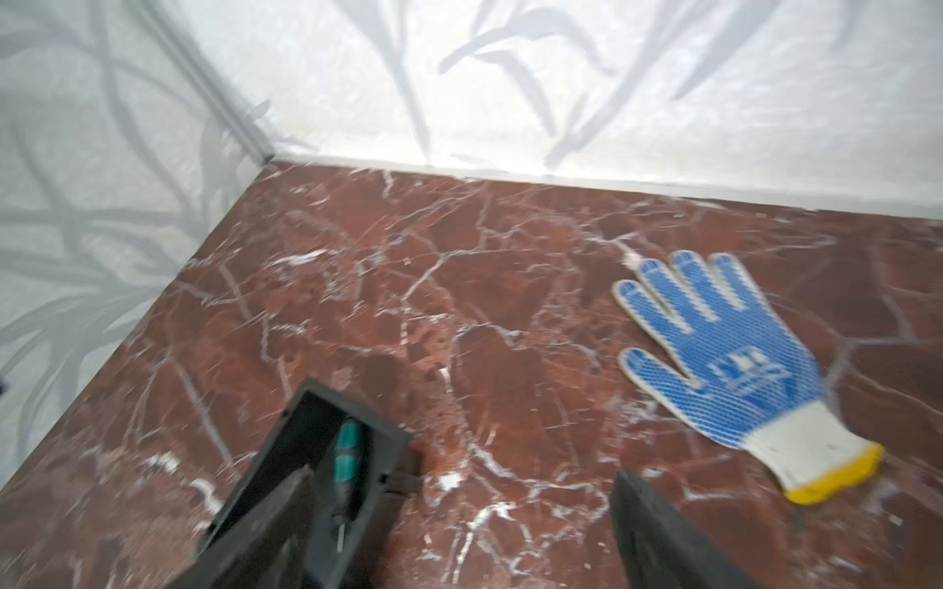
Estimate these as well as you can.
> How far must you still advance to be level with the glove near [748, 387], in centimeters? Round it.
16 cm
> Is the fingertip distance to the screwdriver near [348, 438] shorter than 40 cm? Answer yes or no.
Yes
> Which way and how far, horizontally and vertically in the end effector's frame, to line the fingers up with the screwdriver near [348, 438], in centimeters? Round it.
11 cm left, 17 cm down
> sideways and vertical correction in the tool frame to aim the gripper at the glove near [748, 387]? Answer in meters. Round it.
0.25 m right, 0.11 m down
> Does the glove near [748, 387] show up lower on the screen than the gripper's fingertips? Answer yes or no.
No
